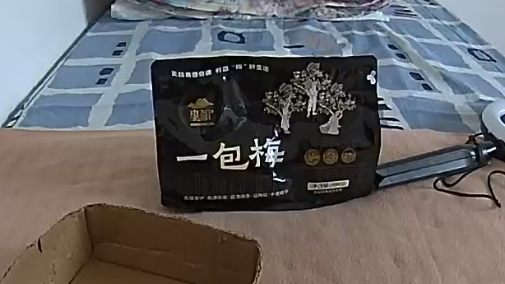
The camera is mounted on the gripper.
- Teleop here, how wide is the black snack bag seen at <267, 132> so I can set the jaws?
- 16.1 cm
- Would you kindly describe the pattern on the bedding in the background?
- The bedding has a pattern of blue, white and grey squares and rectangles.
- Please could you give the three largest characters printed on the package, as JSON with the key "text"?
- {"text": "一包梅"}
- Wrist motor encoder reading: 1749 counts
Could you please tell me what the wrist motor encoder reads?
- 1749 counts
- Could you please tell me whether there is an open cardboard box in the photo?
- Yes, there is an open cardboard box at the lower left.
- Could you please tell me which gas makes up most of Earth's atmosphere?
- Nitrogen makes up most of Earth's atmosphere.
